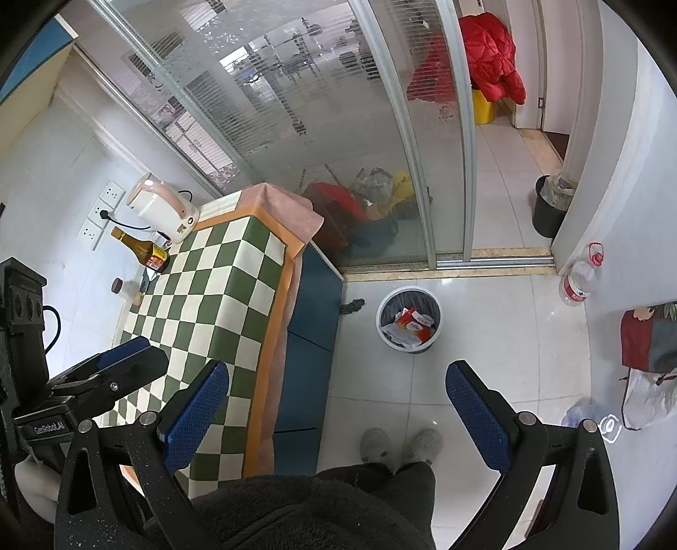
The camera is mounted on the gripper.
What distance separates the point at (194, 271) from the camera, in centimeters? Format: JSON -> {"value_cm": 66.8}
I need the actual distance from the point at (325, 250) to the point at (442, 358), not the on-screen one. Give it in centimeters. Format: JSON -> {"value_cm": 75.6}
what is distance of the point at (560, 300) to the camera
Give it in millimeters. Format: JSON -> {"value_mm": 907}
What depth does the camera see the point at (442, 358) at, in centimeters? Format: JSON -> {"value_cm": 105.6}
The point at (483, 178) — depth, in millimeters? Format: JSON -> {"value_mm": 1327}
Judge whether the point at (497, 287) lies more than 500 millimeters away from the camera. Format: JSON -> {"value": true}
